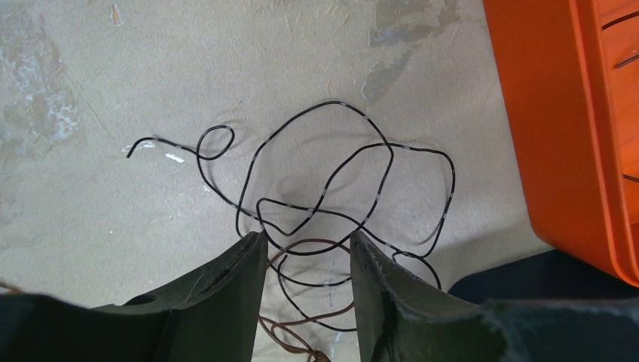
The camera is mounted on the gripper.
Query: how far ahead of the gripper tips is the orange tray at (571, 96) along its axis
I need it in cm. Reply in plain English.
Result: The orange tray lies ahead of the gripper tips, along the gripper axis, by 3 centimeters.
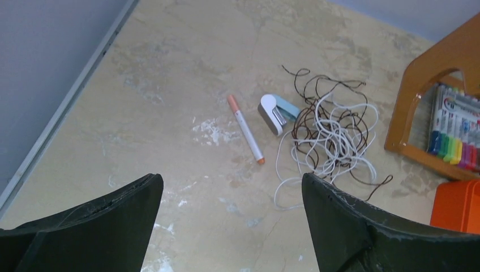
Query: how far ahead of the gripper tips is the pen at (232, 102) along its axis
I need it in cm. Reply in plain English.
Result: The pen lies ahead of the gripper tips, along the gripper axis, by 23 centimeters.
